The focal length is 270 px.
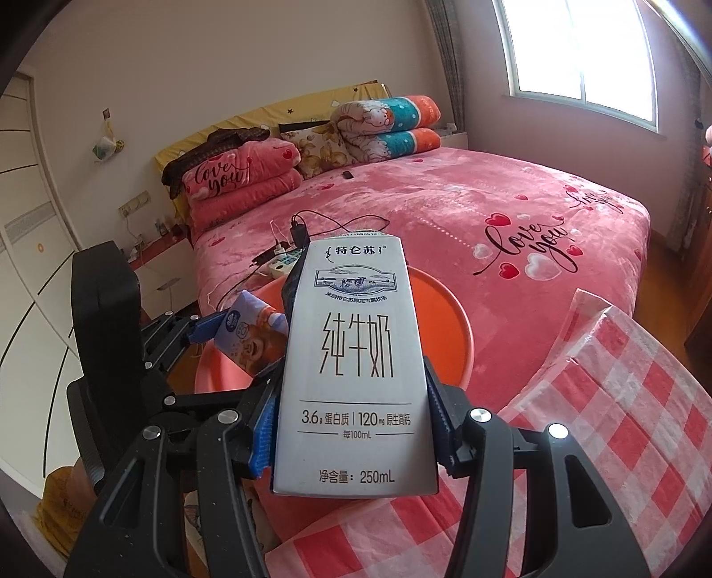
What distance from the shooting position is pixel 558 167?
1706 mm

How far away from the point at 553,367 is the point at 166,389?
0.388 meters

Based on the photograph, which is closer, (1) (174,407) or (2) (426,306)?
(1) (174,407)

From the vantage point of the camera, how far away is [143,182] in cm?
130.9

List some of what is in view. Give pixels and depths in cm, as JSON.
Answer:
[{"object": "milk carton", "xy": [351, 369], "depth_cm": 9.6}]

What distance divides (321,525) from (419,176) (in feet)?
4.270

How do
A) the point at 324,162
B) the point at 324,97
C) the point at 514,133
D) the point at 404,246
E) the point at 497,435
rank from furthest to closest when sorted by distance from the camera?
1. the point at 514,133
2. the point at 324,97
3. the point at 324,162
4. the point at 404,246
5. the point at 497,435

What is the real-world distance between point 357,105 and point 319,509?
1820 mm

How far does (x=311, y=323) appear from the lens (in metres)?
0.108

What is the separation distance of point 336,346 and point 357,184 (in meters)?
1.258

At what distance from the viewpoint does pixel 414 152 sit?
1.618 metres

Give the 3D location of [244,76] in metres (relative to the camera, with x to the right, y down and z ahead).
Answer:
(-0.809, -1.551, 1.362)

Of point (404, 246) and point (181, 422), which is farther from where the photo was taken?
point (404, 246)

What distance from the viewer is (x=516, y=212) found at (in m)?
0.760

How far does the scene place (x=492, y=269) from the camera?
1.889ft

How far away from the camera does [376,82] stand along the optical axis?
1.838 m

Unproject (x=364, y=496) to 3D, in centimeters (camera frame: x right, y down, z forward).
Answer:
(0.2, 6.3, 6.9)

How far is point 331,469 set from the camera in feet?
0.241
